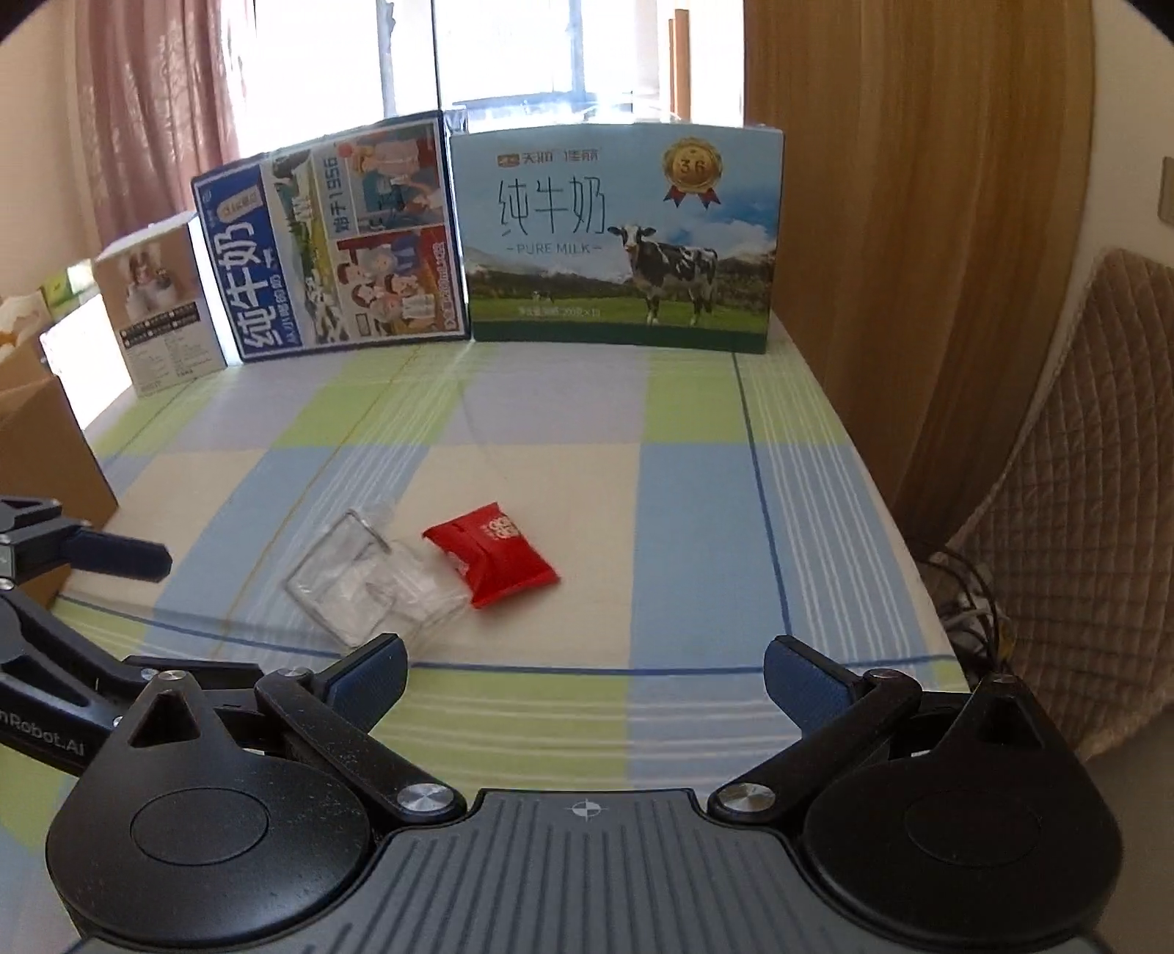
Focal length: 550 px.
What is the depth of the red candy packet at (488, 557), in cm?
28.3
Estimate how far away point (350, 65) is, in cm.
197.4
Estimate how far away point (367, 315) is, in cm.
48.5
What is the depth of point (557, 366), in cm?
45.1
